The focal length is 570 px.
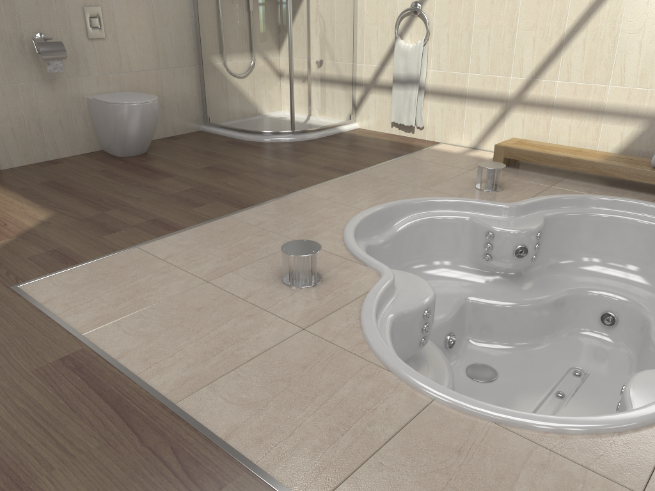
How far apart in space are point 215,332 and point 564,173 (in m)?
2.51

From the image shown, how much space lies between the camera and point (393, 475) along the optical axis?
1260 millimetres

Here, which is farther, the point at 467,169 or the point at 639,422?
the point at 467,169

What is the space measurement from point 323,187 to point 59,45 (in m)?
1.87

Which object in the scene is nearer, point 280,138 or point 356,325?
point 356,325

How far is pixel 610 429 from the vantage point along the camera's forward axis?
54.3 inches

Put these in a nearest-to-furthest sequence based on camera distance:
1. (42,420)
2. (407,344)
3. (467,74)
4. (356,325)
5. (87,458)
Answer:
(87,458), (42,420), (356,325), (407,344), (467,74)

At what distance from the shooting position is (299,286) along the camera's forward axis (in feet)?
6.83

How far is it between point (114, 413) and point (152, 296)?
628 millimetres

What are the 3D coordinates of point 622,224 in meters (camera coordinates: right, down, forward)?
(1.51, -0.11, 2.91)

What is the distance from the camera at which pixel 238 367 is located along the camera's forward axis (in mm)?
1637

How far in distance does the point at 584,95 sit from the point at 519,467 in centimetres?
277

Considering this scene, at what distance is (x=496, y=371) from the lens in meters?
2.66

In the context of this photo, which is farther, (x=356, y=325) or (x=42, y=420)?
(x=356, y=325)

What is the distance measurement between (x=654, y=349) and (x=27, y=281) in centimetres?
259

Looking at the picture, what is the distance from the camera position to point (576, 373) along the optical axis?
266cm

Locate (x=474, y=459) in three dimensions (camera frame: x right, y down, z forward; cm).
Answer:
(34, 49, 130)

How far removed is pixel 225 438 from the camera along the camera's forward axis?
1.37m

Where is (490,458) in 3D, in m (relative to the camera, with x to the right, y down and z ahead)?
(0.37, 0.49, 1.30)

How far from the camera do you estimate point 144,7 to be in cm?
394

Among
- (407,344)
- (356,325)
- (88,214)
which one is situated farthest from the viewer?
(88,214)

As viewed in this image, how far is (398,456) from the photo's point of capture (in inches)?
51.7

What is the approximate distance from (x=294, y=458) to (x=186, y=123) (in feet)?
11.8
